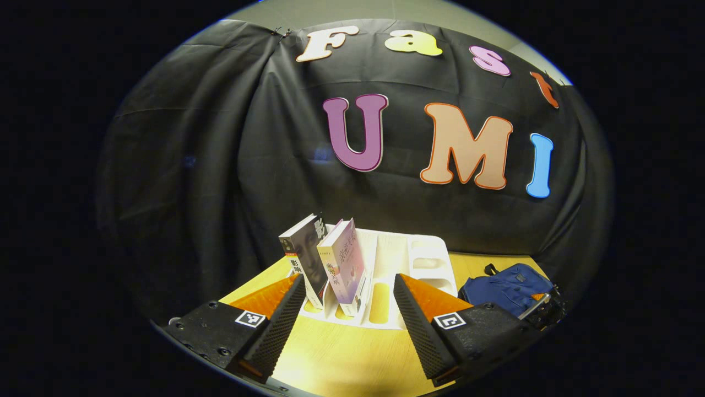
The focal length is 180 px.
Measured from the camera, the farther of point x=345, y=311 and point x=265, y=123 is point x=265, y=123.
From the lens, point x=415, y=226 is about 0.637 m away.
When point x=315, y=241 and point x=428, y=221 are compared by distance to the camera, the closer is point x=315, y=241.
The z-distance from the camera to point x=462, y=89 is 0.394 m.
Point x=459, y=218 lies at roughly 0.571 m from the camera.
